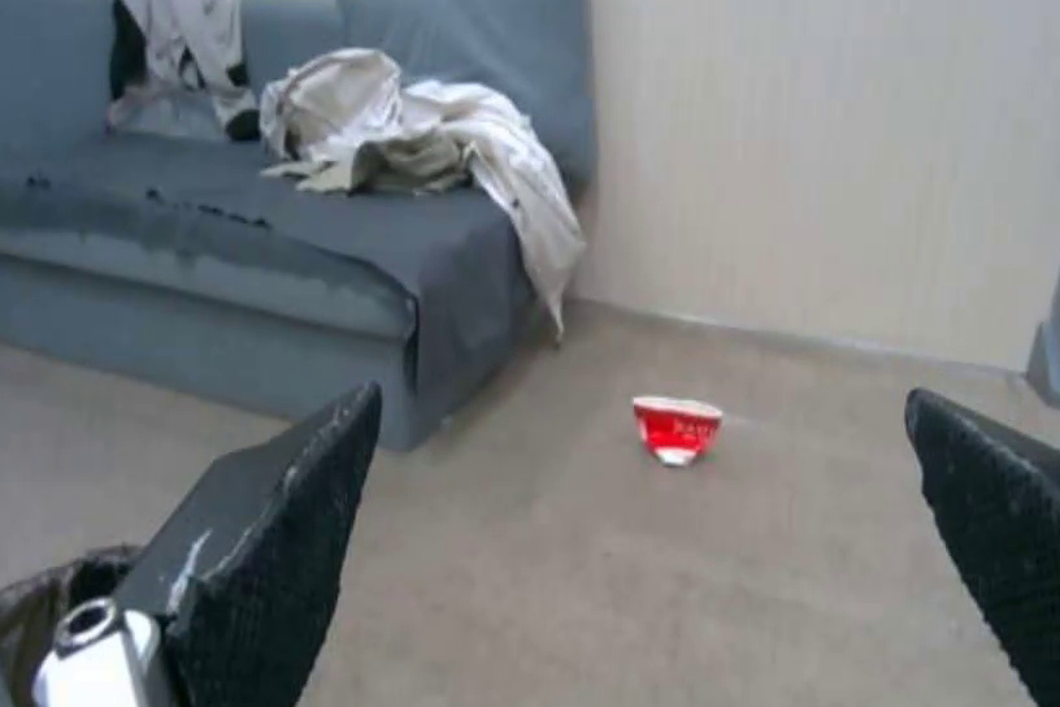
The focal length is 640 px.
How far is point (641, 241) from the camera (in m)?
1.643
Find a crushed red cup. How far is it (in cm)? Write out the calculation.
Pixel: (677, 428)
Endpoints: (639, 428), (716, 437)
Size in the image = √((716 - 639)² + (437 - 428)²) = 78 px
True size ≈ 13.5 cm
Distance from the camera = focal length × true size / size in the image = 640 × 13.5 / 78 = 110.8 cm
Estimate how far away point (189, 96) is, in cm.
168.6
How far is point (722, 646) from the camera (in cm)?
80.9
